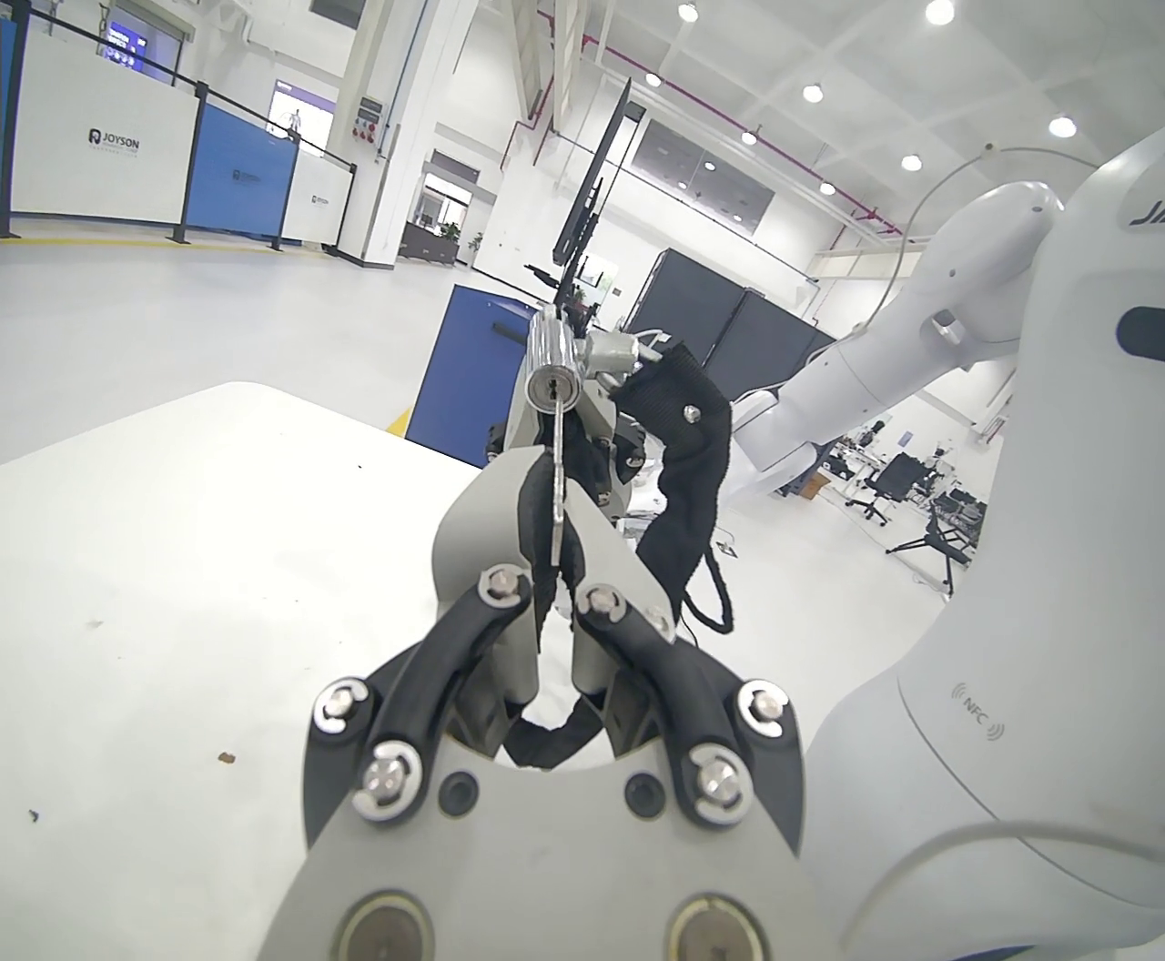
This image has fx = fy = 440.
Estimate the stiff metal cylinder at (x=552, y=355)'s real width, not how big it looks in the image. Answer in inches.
0.7in
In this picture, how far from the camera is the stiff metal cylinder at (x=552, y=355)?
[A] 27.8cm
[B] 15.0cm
[B] 15.0cm
